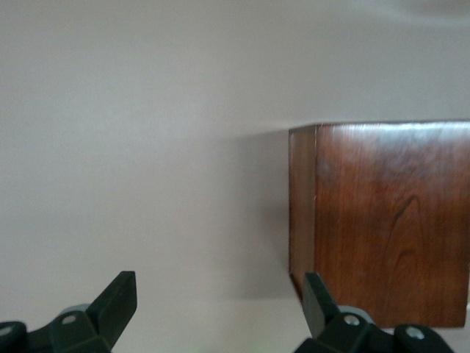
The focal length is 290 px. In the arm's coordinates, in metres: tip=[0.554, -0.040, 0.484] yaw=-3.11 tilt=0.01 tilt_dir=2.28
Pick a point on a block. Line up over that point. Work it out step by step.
Block: at (379, 191)
Where the gripper would land: (231, 186)
Offset right in the picture ~ 0.234 m
Offset up in the picture ~ 0.013 m
Picture right, in the arm's axes = (cos(yaw), sin(yaw)) = (cos(-3.11), sin(-3.11)) = (-1.000, -0.032)
Picture up, in the arm's axes = (-sin(yaw), cos(yaw)) = (0.032, -1.000)
Move = offset right * picture right + offset up * picture up = 0.234 * (-1.000, -0.032) + 0.013 * (0.032, -1.000) = (-0.234, -0.020) m
New position = tip + move = (0.554, -0.040) + (-0.234, -0.020) = (0.320, -0.060) m
Length of the move = sqrt((-0.234)**2 + (-0.020)**2) = 0.235 m
Lined up before moving (within 0.02 m)? 0.235 >= 0.02, so no
